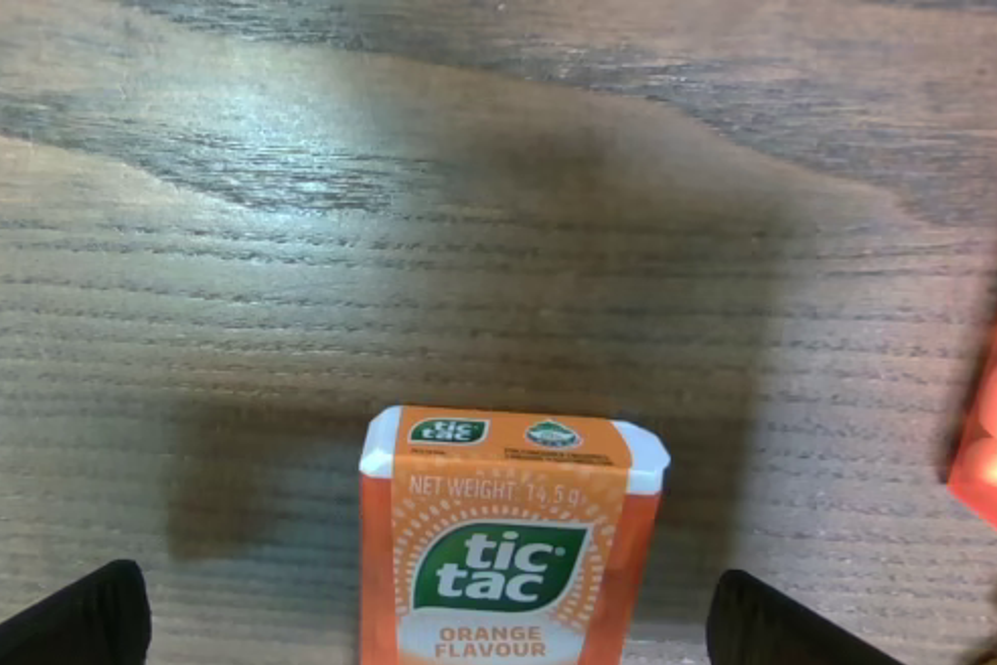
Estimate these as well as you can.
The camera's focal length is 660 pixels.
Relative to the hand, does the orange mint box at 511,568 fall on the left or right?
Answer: right
